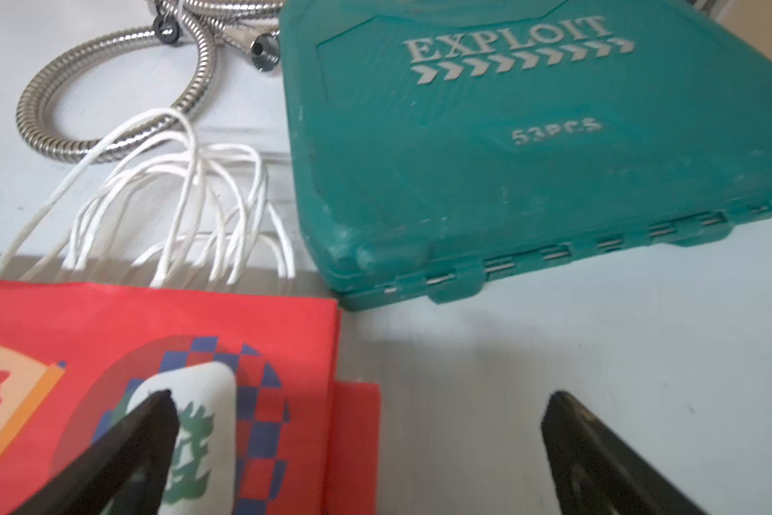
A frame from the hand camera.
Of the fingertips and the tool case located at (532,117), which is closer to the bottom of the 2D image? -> The fingertips
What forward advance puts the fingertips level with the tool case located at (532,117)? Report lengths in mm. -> 100 millimetres
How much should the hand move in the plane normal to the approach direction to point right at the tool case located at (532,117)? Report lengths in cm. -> Right by 7.6 centimetres, then up by 5.0 centimetres
